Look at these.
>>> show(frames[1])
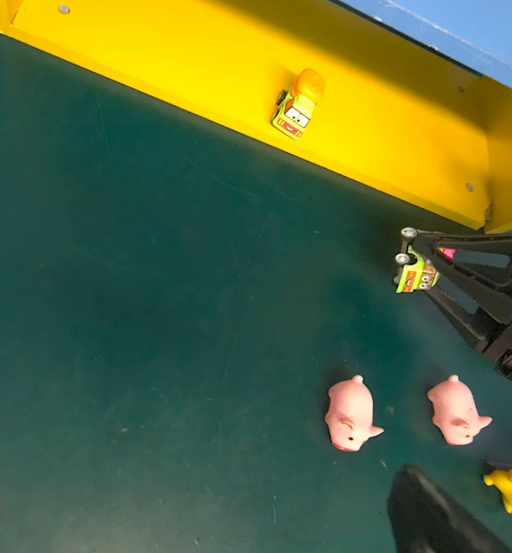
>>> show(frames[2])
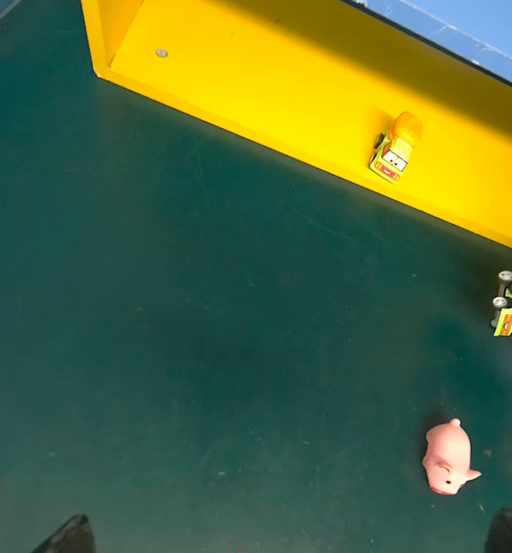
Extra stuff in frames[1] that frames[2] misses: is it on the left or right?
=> right
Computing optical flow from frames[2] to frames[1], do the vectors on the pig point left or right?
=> left
